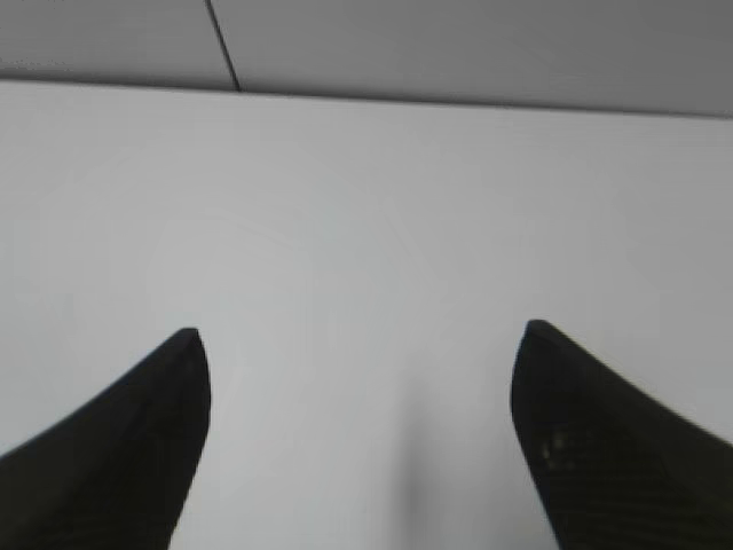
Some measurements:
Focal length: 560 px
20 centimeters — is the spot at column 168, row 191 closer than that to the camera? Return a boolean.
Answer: false
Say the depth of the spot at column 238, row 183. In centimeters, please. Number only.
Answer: 31.2
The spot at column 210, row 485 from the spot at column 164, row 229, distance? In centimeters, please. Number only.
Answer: 13.3
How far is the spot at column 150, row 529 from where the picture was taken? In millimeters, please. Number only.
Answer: 90
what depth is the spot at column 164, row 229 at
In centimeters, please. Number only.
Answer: 30.4
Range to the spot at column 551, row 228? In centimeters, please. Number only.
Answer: 29.8
